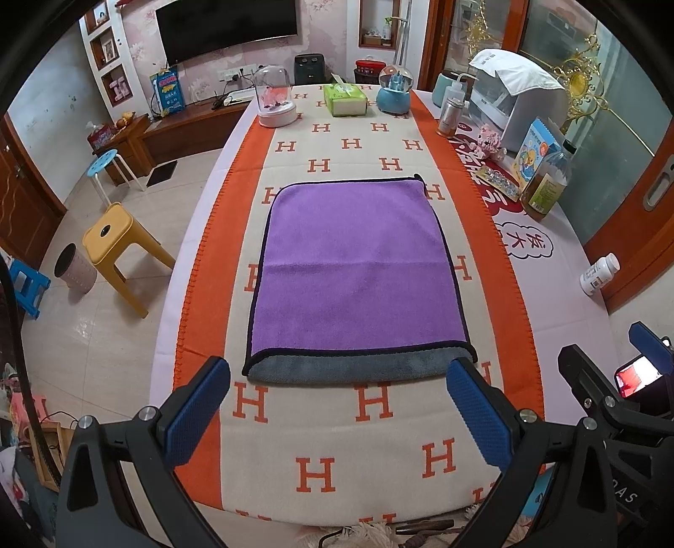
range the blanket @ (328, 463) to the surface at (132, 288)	154 cm.
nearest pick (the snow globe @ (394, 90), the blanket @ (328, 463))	The blanket.
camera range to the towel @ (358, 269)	37 cm.
